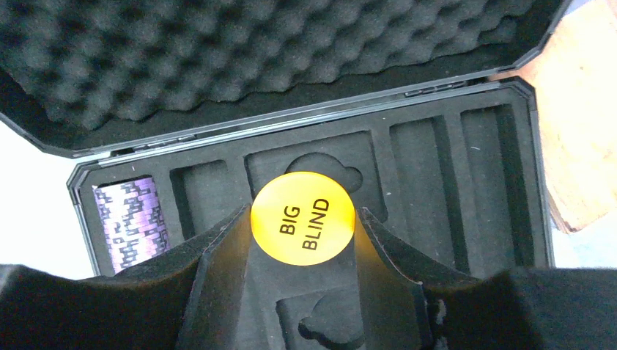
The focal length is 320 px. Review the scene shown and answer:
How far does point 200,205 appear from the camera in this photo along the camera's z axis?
242 millimetres

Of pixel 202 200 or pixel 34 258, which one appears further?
pixel 34 258

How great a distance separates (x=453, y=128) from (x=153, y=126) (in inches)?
8.10

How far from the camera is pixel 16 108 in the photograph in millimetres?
183

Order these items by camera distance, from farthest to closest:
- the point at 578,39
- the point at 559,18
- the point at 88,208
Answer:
the point at 578,39 → the point at 88,208 → the point at 559,18

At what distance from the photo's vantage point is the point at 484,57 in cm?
21.4

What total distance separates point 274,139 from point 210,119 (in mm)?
44

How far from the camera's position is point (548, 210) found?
0.755 feet

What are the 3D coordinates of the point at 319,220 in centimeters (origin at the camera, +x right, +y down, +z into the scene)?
(0.5, 2.1, 14.5)

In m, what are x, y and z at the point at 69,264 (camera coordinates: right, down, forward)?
(-0.206, 0.077, 0.277)

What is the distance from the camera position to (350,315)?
253 mm

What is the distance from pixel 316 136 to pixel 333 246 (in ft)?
0.30

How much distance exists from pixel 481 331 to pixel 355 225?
0.330 ft

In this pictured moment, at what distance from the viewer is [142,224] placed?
20.9cm

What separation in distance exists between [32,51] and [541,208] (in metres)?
0.34

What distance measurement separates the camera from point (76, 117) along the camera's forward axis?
0.21m

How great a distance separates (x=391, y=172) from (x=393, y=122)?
3.5 centimetres

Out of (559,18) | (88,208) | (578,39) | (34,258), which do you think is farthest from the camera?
(34,258)

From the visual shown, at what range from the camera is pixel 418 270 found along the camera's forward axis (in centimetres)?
7.6

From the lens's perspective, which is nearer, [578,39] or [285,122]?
[285,122]

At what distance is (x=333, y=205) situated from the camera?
142mm

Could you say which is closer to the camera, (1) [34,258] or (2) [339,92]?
(2) [339,92]

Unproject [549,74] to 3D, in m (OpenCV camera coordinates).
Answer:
(0.201, -0.084, 0.258)
